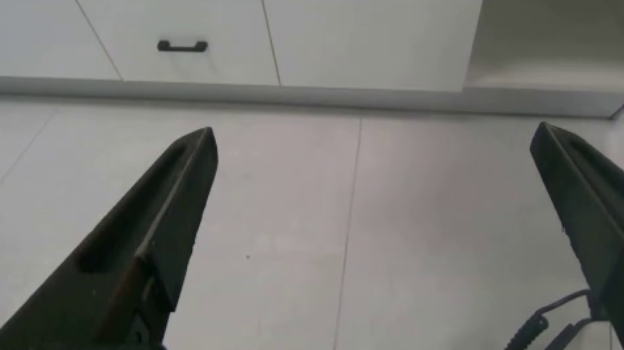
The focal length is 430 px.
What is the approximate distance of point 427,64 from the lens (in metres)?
0.86

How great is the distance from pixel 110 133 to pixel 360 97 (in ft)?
2.00

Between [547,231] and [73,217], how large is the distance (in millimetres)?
956

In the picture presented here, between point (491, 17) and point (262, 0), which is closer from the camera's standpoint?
point (262, 0)

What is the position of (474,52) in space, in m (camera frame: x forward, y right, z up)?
(0.942, 0.362, 0.273)

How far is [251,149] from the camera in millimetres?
1006

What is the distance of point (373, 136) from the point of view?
1.00 metres

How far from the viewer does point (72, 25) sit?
3.076 feet

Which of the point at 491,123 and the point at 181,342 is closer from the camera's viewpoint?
the point at 181,342

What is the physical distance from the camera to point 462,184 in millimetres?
891

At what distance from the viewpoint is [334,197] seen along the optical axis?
2.969ft

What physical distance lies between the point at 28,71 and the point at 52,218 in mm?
388

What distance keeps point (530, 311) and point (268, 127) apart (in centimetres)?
67.0

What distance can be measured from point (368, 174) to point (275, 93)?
1.018 feet

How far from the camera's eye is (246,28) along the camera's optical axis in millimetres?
865

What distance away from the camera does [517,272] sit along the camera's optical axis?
2.506 feet

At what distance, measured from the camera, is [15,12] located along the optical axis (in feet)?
3.07

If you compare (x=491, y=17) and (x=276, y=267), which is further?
(x=491, y=17)

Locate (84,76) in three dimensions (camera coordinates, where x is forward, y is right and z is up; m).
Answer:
(1.057, -0.535, 0.233)

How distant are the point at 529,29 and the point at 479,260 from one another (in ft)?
1.89

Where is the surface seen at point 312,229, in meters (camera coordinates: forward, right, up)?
(0.866, 0.000, -0.108)
